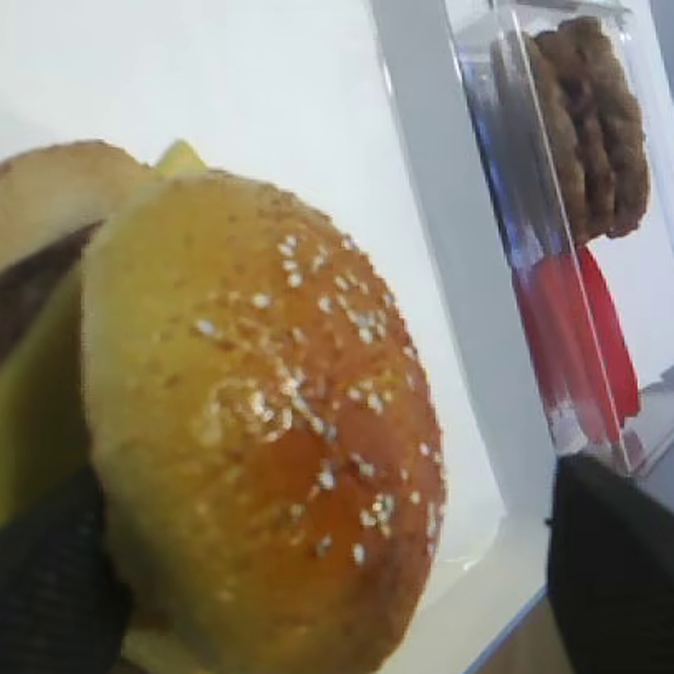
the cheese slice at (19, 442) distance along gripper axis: 1.3 cm
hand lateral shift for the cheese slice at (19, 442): left 5.1 cm
